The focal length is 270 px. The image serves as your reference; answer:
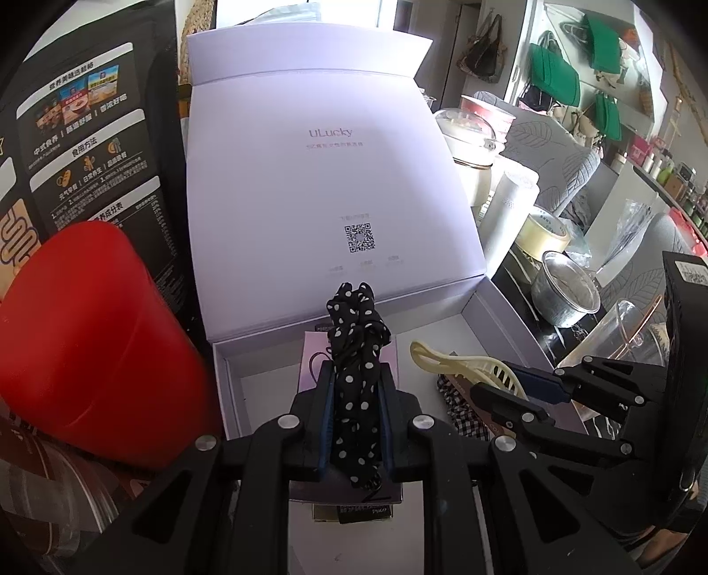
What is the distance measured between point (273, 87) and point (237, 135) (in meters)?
0.06

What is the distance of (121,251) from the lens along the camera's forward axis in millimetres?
76

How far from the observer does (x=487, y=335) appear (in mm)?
225

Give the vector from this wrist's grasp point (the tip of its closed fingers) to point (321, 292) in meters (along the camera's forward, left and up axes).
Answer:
(0.041, 0.019, 0.039)

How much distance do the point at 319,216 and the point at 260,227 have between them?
3.9 cm

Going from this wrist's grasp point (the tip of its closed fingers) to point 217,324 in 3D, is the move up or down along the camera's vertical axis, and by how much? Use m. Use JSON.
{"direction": "up", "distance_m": 0.019}

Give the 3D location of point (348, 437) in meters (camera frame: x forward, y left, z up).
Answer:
(0.096, 0.001, -0.054)

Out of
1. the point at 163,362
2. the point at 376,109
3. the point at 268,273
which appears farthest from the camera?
the point at 376,109

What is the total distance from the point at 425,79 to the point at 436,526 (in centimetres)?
345.0

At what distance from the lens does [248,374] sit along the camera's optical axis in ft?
0.63

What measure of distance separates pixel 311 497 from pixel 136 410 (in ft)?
0.27

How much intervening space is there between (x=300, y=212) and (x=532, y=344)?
200 mm

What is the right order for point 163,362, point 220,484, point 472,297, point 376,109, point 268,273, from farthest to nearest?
1. point 472,297
2. point 376,109
3. point 268,273
4. point 163,362
5. point 220,484

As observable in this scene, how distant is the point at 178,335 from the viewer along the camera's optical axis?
4.64 inches

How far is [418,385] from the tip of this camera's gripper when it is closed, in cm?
9.7

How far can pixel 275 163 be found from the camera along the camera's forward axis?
0.551 ft

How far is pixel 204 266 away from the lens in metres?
0.15

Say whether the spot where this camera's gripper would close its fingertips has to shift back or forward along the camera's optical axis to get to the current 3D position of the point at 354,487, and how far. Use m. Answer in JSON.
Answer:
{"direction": "back", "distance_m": 0.040}

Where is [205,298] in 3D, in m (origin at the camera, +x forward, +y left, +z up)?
(0.150, 0.090, 0.001)

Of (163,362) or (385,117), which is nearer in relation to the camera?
(163,362)

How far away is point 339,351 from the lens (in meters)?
0.11

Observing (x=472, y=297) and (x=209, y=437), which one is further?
(x=472, y=297)

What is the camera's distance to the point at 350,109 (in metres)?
0.19

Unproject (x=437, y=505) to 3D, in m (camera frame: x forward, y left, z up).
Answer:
(0.047, -0.019, -0.047)

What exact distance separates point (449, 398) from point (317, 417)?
13.6 cm

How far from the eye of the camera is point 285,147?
0.17 metres

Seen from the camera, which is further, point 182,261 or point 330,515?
point 182,261
